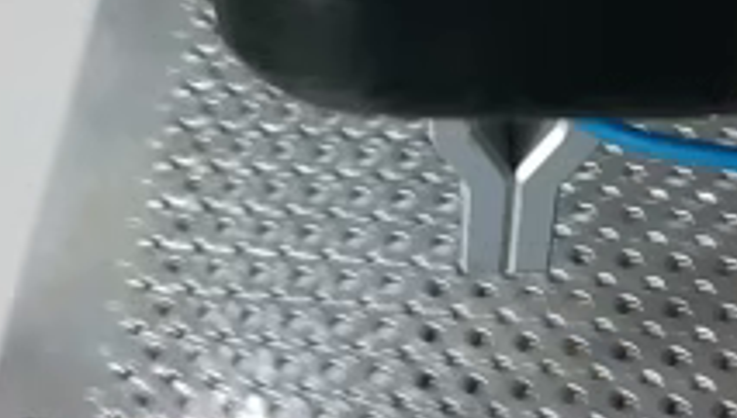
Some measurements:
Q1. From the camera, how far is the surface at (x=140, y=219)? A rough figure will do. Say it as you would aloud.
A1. fifty centimetres

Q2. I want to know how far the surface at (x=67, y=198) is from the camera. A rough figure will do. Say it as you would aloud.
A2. fifty-one centimetres

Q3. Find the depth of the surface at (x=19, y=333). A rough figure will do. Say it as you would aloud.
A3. forty-nine centimetres

